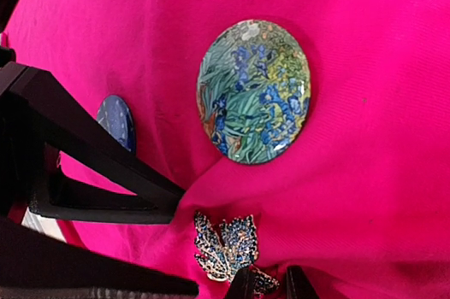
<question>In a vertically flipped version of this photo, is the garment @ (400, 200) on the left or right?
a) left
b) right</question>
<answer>b</answer>
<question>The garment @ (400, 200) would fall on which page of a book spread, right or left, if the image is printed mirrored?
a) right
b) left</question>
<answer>b</answer>
